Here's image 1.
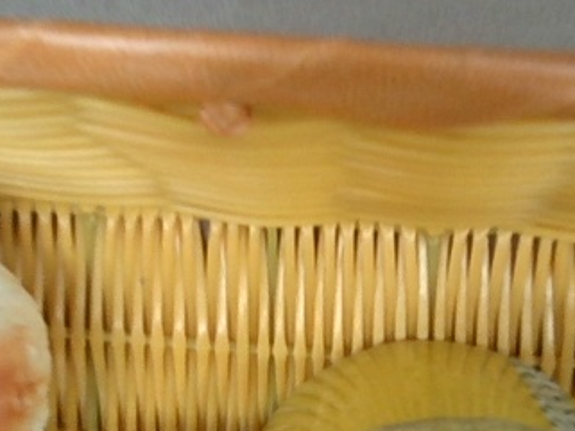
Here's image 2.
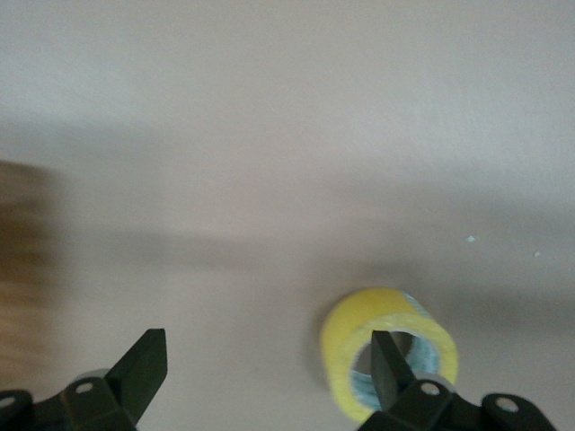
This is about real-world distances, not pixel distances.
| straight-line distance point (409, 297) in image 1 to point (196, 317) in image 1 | 5.6 cm |
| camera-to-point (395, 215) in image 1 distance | 16.6 cm |
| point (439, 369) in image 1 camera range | 15.8 cm |
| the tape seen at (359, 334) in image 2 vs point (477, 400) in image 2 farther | point (477, 400) in image 2 |
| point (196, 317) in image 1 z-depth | 18.2 cm |
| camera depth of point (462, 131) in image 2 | 28.7 cm |
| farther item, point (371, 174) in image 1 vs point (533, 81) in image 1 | point (371, 174) in image 1 |
